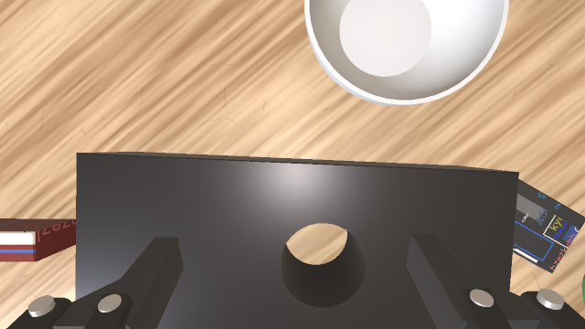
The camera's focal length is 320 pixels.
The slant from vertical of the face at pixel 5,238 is 90°.
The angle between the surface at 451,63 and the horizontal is 56°.
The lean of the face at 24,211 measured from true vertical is 90°.
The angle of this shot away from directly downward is 3°.
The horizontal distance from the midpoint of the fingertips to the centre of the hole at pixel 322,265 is 0.9 in.
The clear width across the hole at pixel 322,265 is 1.5 in.
